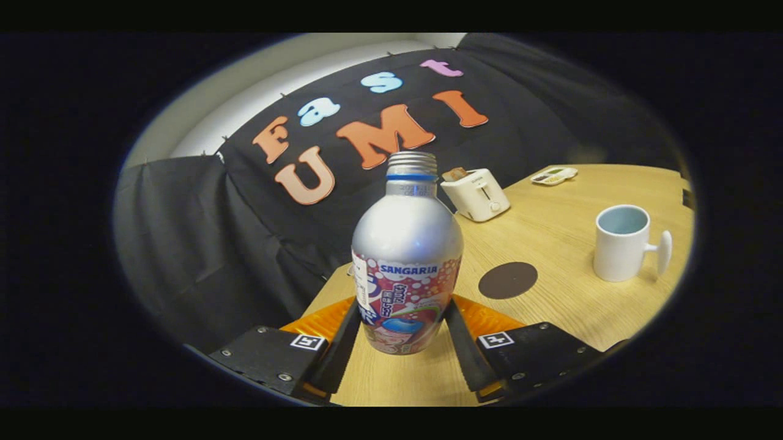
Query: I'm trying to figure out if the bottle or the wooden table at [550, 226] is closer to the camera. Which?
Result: bottle
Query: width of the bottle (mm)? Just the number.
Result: 59
